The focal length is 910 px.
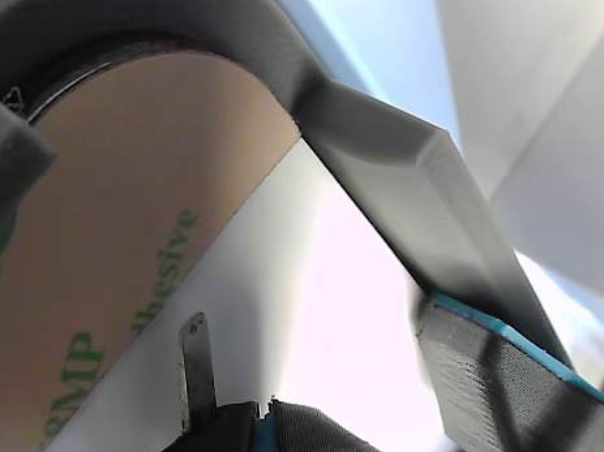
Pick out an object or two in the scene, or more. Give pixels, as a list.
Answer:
- film (112, 253)

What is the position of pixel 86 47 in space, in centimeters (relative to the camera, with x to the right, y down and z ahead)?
(-2.4, -2.0, 9.7)

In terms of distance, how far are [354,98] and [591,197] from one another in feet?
0.742

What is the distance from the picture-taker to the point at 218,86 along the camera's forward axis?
0.104 meters

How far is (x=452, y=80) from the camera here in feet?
0.977

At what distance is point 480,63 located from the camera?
304 millimetres

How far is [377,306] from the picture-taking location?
0.144m

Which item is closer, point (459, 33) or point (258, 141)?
point (258, 141)

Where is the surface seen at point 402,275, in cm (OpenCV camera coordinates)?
(1.6, 0.8, 14.5)

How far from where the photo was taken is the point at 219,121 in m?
0.107

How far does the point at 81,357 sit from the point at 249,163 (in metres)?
0.032

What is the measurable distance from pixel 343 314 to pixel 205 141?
4.5cm

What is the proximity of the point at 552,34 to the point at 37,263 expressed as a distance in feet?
0.891

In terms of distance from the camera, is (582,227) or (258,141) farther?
(582,227)

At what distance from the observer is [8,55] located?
0.300 feet

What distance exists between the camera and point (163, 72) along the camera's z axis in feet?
0.321

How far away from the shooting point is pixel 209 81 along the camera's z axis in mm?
103

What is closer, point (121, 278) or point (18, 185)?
point (18, 185)
